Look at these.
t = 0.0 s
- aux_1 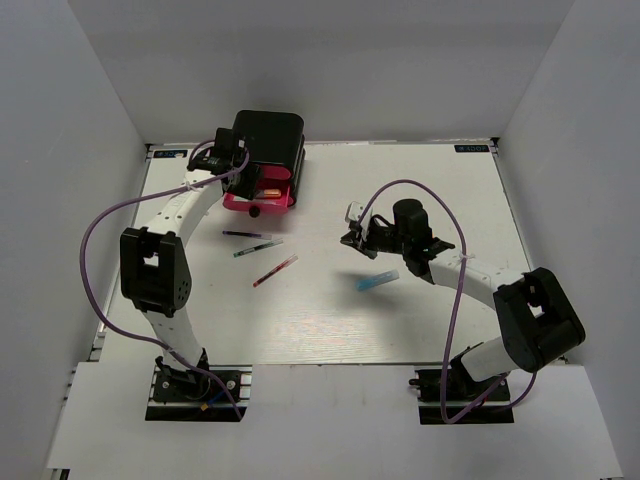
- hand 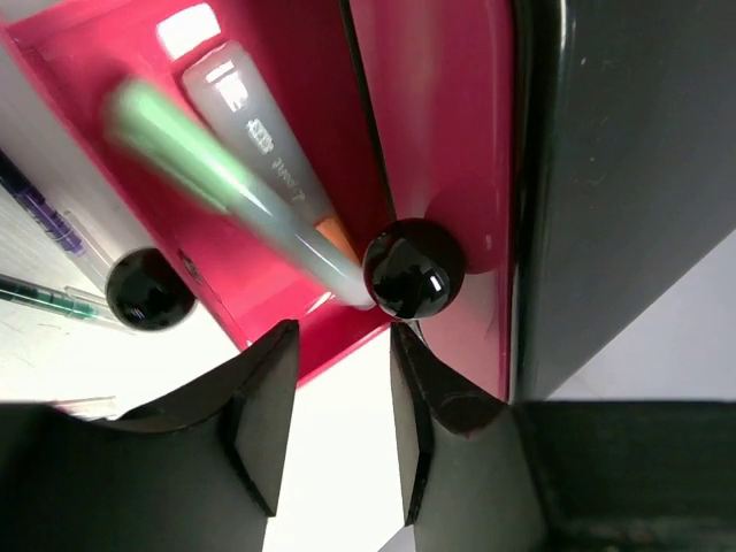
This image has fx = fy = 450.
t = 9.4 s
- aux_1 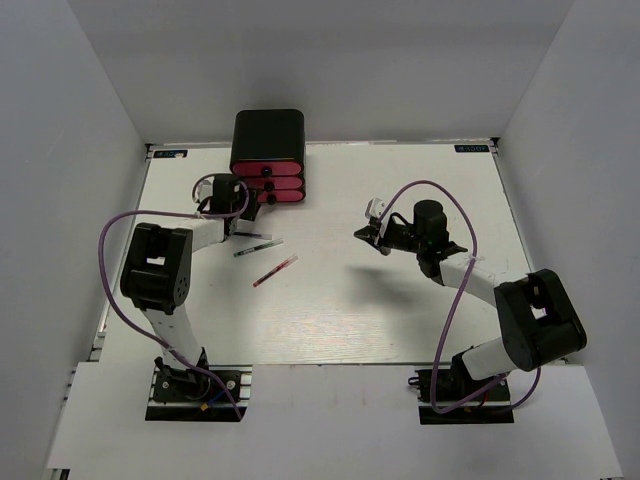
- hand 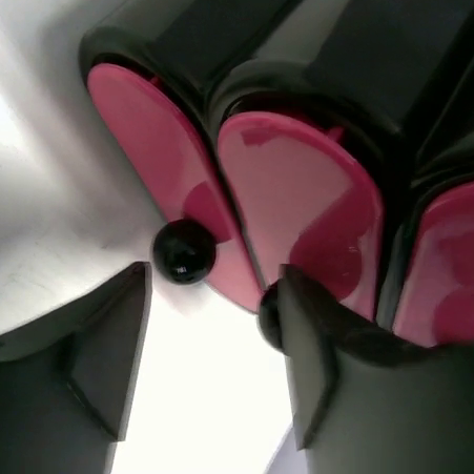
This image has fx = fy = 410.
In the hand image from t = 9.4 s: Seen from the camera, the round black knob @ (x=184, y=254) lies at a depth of 0.178 meters.
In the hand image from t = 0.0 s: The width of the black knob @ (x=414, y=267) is 0.030 meters.
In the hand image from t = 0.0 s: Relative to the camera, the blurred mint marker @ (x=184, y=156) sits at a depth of 0.140 meters.
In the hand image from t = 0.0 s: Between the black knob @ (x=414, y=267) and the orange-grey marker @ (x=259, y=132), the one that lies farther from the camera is the orange-grey marker.
